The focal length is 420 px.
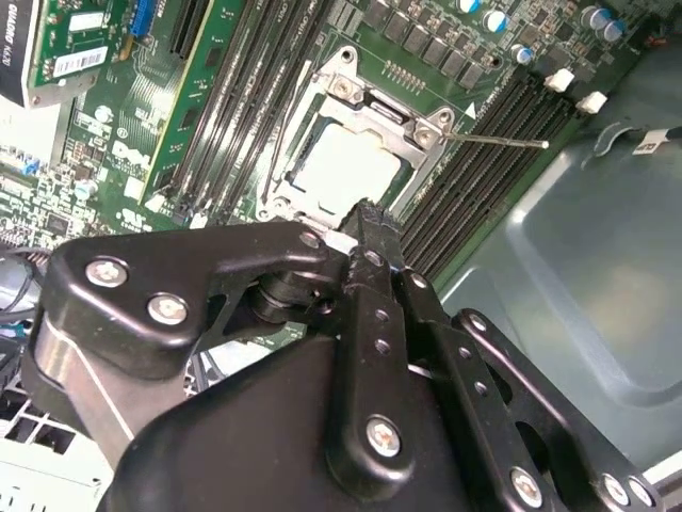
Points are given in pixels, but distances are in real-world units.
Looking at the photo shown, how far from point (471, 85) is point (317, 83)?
72 mm

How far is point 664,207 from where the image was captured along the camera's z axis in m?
0.157

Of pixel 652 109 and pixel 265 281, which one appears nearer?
pixel 265 281

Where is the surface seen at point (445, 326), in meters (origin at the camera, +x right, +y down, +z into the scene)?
(0.026, 0.018, 0.102)

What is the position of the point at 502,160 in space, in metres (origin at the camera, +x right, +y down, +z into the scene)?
(0.084, -0.048, 0.218)

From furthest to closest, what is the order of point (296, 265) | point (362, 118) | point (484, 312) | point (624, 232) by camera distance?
point (484, 312)
point (362, 118)
point (624, 232)
point (296, 265)

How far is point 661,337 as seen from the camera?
0.137m

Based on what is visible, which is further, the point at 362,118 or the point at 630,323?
the point at 362,118

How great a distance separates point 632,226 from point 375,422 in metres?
0.156

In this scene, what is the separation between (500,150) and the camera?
0.217m

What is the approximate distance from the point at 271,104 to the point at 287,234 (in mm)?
116

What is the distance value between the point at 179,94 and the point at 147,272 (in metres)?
0.124

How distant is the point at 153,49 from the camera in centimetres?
19.4

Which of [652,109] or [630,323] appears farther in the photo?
[652,109]

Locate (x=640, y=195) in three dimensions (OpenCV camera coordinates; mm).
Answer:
(122, -24, 169)

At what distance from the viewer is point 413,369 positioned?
0.305 feet

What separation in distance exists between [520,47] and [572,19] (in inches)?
0.98

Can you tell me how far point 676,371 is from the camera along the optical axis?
128mm

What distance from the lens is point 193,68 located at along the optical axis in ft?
0.559

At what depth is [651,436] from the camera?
12.1cm

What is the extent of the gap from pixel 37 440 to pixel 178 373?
239mm

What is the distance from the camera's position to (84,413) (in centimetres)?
6.7

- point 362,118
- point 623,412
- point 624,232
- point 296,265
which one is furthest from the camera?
point 362,118
